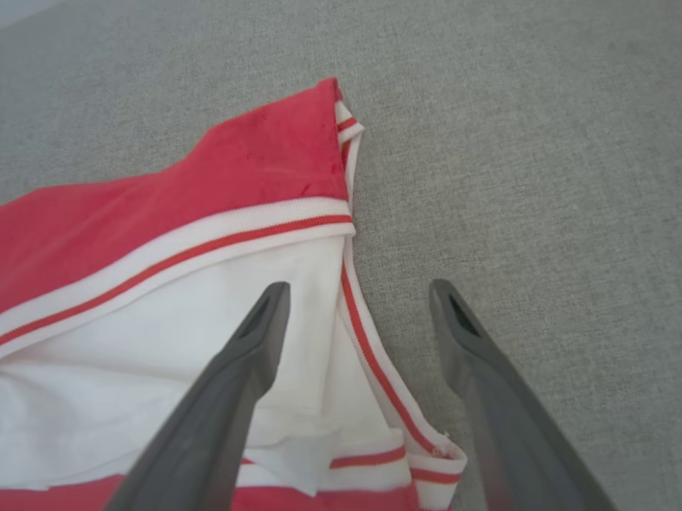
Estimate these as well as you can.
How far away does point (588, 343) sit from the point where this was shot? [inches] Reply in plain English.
Point (588, 343) sits 4.7 in from the camera.
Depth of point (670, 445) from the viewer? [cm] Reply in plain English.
Seen from the camera, point (670, 445) lies at a depth of 10.2 cm.
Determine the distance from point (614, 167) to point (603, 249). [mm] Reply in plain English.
The Euclidean distance from point (614, 167) to point (603, 249) measures 38 mm.
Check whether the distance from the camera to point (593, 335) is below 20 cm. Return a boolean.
True
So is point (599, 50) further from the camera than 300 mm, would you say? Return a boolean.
False
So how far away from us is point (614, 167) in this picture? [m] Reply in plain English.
The camera is separated from point (614, 167) by 0.137 m.
